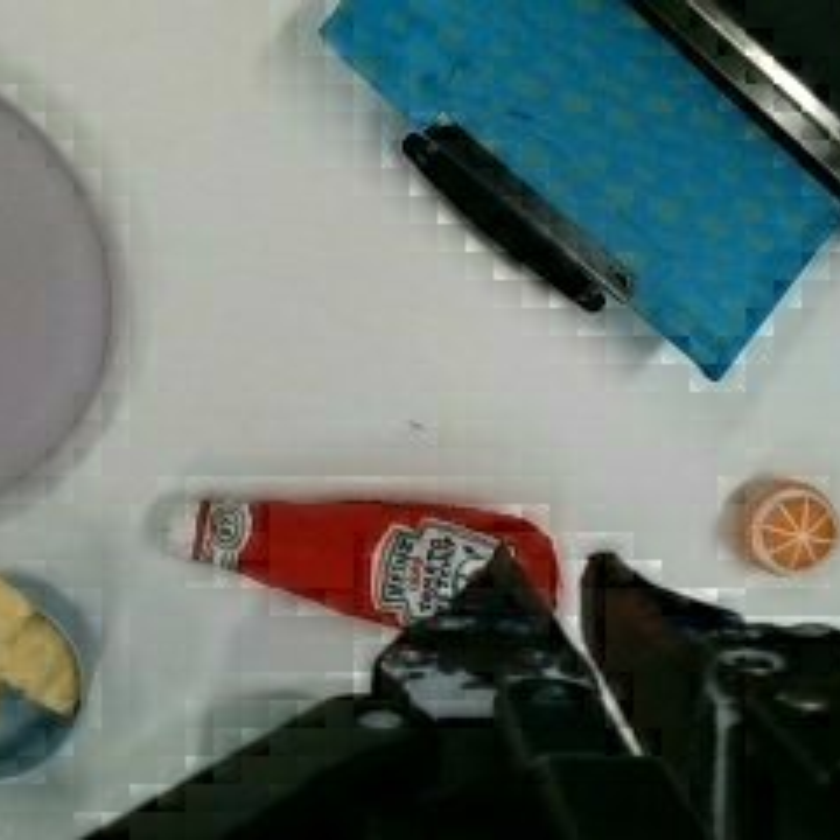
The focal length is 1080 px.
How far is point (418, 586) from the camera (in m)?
0.427
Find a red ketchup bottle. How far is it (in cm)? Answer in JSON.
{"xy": [379, 558], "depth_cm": 43.7}
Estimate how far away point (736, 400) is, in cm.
46.7
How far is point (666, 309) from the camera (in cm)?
44.5
